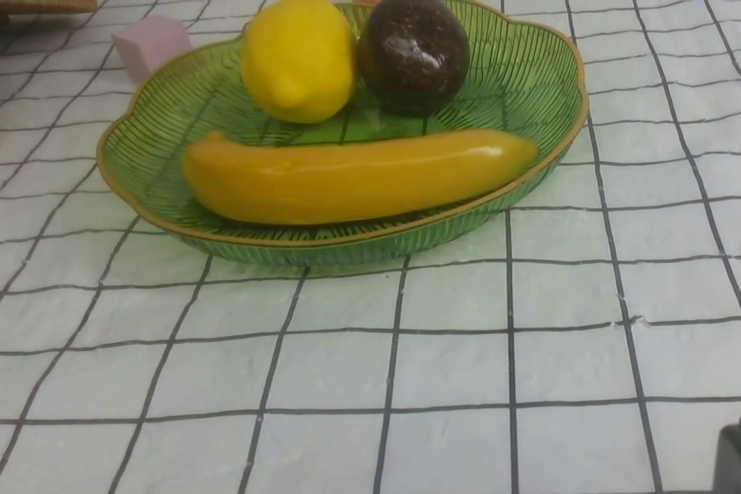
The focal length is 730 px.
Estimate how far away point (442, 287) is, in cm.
32.8
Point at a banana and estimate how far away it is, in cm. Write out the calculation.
Location: (322, 183)
Opposite edges: (359, 144), (360, 220)
Size in pixels = √((360 − 359)² + (220 − 144)²) = 76 px
True size ≈ 3.6 cm
Depth = focal length × true size ÷ size in pixels = 730 × 3.6 ÷ 76 = 34.6 cm
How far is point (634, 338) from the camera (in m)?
0.296
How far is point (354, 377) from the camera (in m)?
0.294
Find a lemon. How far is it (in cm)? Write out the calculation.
Location: (297, 38)
Opposite edges: (241, 61), (354, 61)
Size in pixels = 354 − 241 = 113 px
True size ≈ 6.0 cm
Depth = focal length × true size ÷ size in pixels = 730 × 6.0 ÷ 113 = 38.8 cm
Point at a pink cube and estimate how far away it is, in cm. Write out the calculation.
Location: (151, 42)
Opposite edges: (122, 61), (185, 29)
Size in pixels = √((185 − 122)² + (61 − 29)²) = 71 px
True size ≈ 4.9 cm
Depth = focal length × true size ÷ size in pixels = 730 × 4.9 ÷ 71 = 50.4 cm
